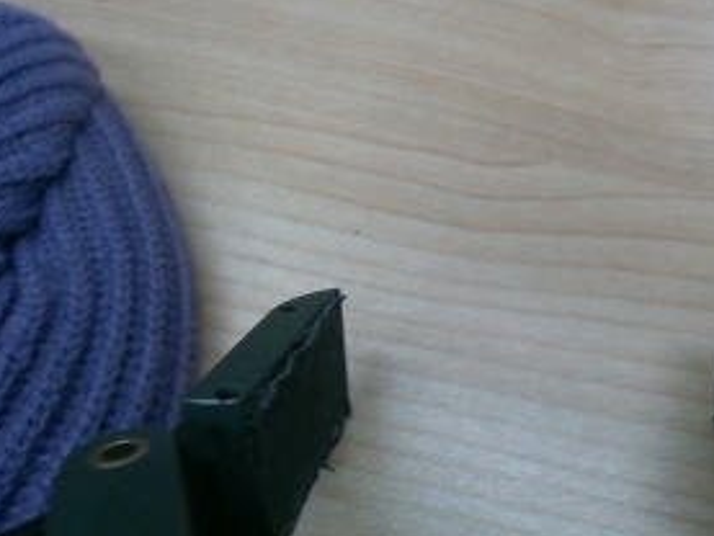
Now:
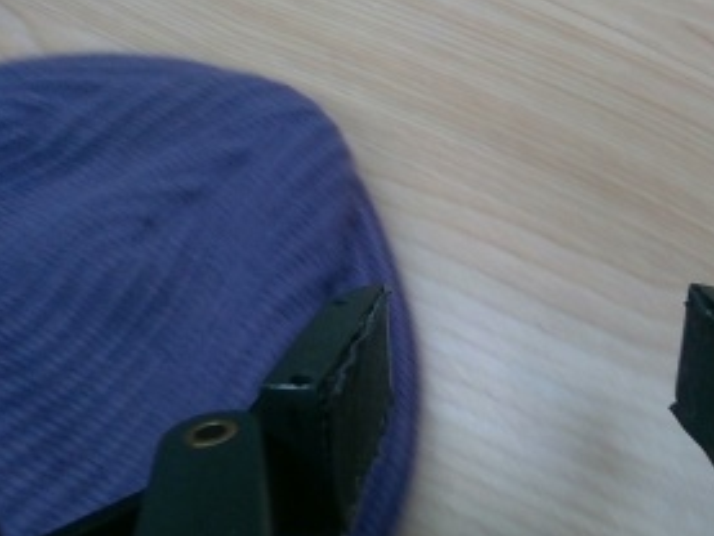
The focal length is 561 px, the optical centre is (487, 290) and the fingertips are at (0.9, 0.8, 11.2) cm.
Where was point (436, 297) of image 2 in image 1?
[224, 221]
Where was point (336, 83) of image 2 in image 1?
[101, 25]
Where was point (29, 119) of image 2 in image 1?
out of view
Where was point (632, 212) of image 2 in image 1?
[458, 99]
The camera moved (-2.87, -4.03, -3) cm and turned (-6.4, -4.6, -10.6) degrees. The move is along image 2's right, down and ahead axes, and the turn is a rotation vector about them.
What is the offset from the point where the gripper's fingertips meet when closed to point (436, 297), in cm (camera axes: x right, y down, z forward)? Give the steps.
Same point in image 1: (224, 221)
Lens distortion: small
Corrected for the turn = (224, 221) rotated by (6.4, 4.6, 10.6) degrees = (294, 117)
Disparity in y = 117 - 297 = -180 px
Pixels from centre = 117 - 290 = -173 px
Depth = (focal length × move down - pixels from centre × move ahead) / disparity = (561 × (-4.03) - (-173) × (-3)) / (-180) = (-2260.83 - 519) / (-180) = -2779.83 / (-180) = 15.4 cm
Right of the camera = (x - centre x) × depth / focal length = (436 - 487) × 15.4 / 561 = -1.4 cm
Down from the camera = (y - centre y) × depth / focal length = (297 - 290) × 15.4 / 561 = 0.2 cm
From the fingertips = (right, down, depth) - fingertips = (-1.4, 0.2, 15.4) - (0.9, 0.8, 11.2) = (-2.3, -0.6, 4.2) cm
Would the fingertips close on that exact spot? no
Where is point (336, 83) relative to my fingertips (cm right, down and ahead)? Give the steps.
Same point in image 1: (101, 25)
Lens distortion: small
Corrected for the turn = (101, 25) rotated by (6.4, 4.6, 10.6) degrees = (202, -106)
Disparity in y = -106 - 83 = -189 px
Pixels from centre = -106 - 290 = -396 px
Depth = (focal length × move down - pixels from centre × move ahead) / disparity = (561 × (-4.03) - (-396) × (-3)) / (-189) = (-2260.83 - 1188) / (-189) = -3448.83 / (-189) = 18.2 cm
Right of the camera = (x - centre x) × depth / focal length = (336 - 487) × 18.2 / 561 = -4.9 cm
Down from the camera = (y - centre y) × depth / focal length = (83 - 290) × 18.2 / 561 = -6.7 cm
From the fingertips = (right, down, depth) - fingertips = (-4.9, -6.7, 18.2) - (0.9, 0.8, 11.2) = (-5.8, -7.5, 7.0) cm
Would the fingertips close on that exact spot? no
